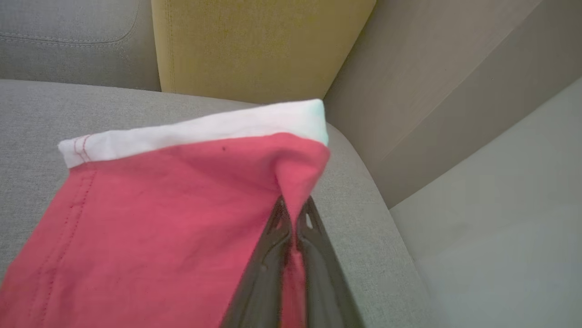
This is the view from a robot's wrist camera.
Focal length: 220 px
Query: At what distance from the camera does point (343, 98) appear?
Result: Approx. 447 millimeters.
Query: At what distance from the camera does point (362, 170) appear?
Result: Approx. 336 millimeters.
Query: At what distance from the camera does point (365, 295) appear?
Result: Approx. 211 millimeters.
Query: At what distance from the camera does point (531, 83) appear?
Result: Approx. 290 millimeters.
